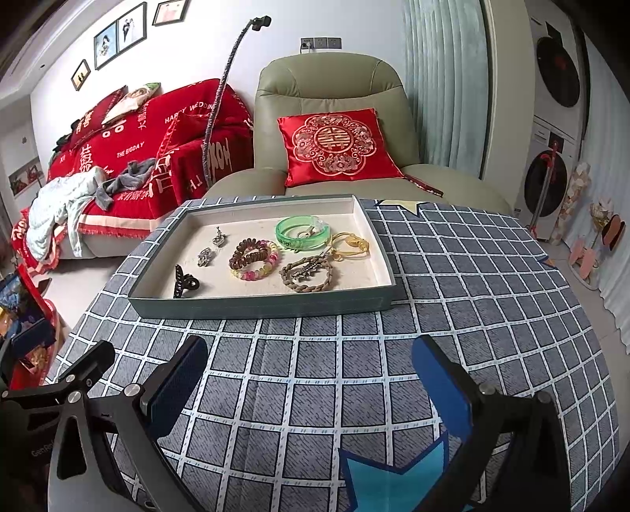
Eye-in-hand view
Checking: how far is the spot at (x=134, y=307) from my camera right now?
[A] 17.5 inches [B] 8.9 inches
[B] 8.9 inches
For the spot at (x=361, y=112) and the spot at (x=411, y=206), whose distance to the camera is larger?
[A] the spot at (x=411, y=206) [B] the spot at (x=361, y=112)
[B] the spot at (x=361, y=112)
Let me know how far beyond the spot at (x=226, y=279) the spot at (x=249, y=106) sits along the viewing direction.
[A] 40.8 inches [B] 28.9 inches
[A] 40.8 inches
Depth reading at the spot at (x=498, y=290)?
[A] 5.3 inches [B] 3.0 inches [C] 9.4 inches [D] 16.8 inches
[C] 9.4 inches
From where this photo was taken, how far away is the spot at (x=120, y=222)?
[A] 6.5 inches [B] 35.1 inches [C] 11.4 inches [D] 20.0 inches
[B] 35.1 inches
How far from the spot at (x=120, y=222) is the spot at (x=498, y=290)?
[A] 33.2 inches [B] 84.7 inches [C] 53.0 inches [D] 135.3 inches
[C] 53.0 inches
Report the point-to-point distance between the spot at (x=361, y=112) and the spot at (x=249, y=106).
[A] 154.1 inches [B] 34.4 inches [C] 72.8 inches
[B] 34.4 inches
